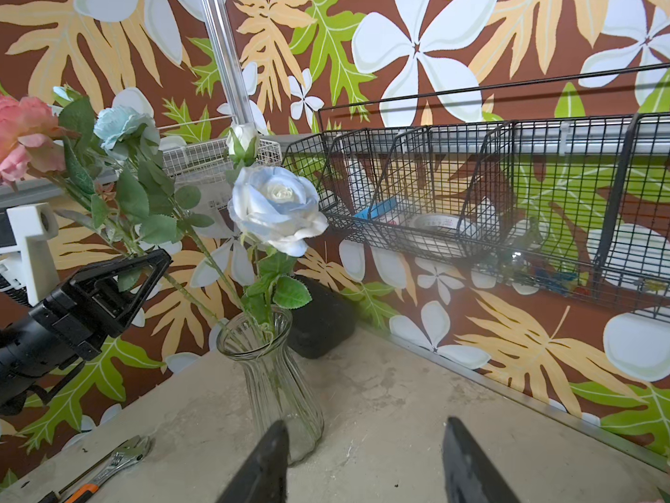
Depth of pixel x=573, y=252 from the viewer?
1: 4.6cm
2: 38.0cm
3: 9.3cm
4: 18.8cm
2
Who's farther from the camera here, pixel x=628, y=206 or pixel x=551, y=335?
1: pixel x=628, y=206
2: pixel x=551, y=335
2
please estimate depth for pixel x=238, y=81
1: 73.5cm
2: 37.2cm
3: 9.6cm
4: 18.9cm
1
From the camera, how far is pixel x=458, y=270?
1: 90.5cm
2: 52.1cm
2
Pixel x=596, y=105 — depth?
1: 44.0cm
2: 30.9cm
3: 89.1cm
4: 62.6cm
2
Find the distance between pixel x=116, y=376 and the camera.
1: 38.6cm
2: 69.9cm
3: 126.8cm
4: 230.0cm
2
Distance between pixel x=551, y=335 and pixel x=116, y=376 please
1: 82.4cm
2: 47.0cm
1
